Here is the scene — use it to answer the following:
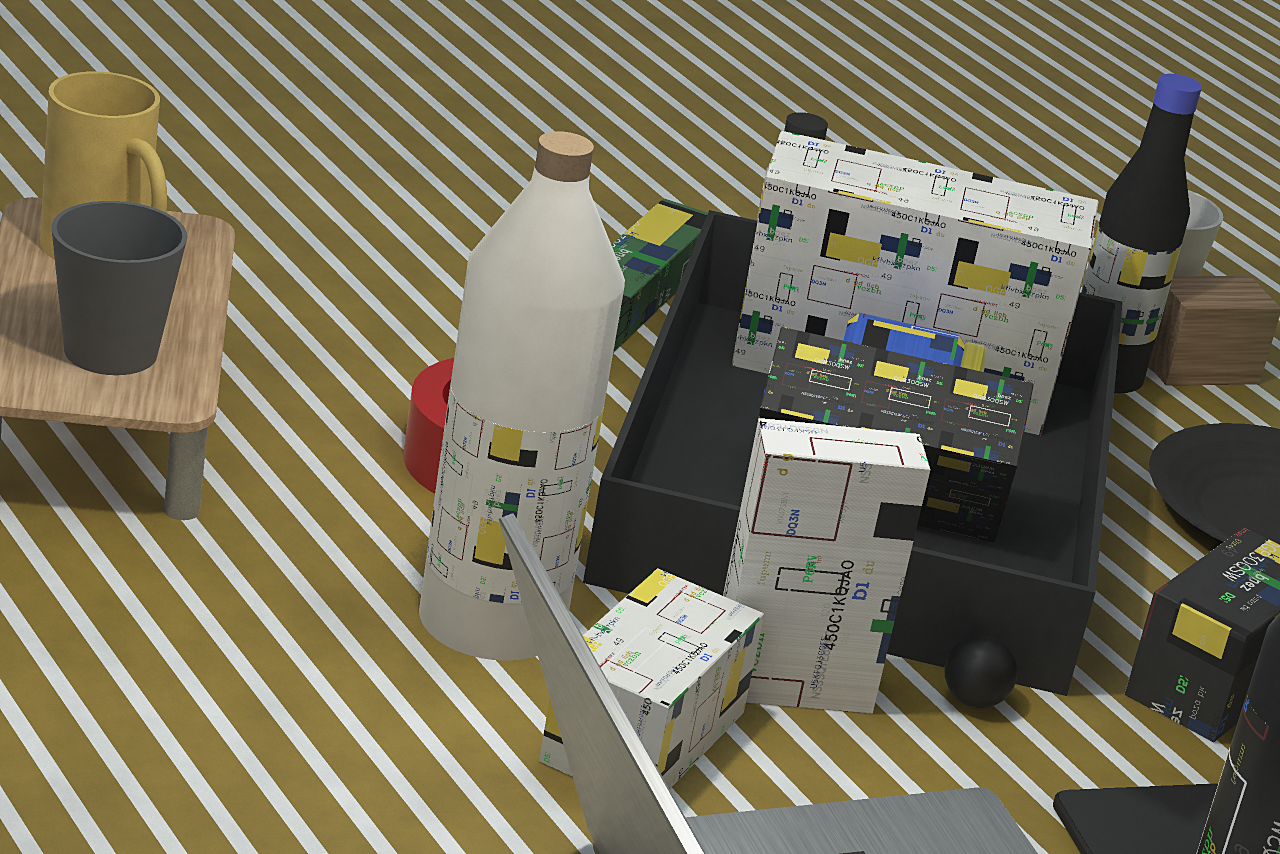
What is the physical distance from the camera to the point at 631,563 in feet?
5.820

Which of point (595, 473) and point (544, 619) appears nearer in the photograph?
point (544, 619)

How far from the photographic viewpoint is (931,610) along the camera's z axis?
68.93 inches

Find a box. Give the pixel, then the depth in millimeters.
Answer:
[1208, 635], 1720 millimeters

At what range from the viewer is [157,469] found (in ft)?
5.985

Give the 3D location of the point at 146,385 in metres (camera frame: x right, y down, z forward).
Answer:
(-0.296, -0.025, 1.756)

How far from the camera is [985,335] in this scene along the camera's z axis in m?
1.994

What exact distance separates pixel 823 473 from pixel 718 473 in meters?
0.298

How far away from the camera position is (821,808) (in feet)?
5.269

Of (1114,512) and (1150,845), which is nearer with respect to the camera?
(1150,845)

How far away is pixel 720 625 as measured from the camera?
1.640m

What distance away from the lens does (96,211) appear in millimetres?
1770

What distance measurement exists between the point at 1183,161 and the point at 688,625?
61.6 centimetres

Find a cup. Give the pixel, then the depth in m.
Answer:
(115, 282), 1.717 m

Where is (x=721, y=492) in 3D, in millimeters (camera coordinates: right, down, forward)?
(53, 42, 1900)

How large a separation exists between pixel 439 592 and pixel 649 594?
0.420 feet

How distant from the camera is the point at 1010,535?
1.909 metres

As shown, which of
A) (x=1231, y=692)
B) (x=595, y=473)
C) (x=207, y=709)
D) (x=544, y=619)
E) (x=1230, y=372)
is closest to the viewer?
(x=544, y=619)

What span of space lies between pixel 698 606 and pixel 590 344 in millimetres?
164
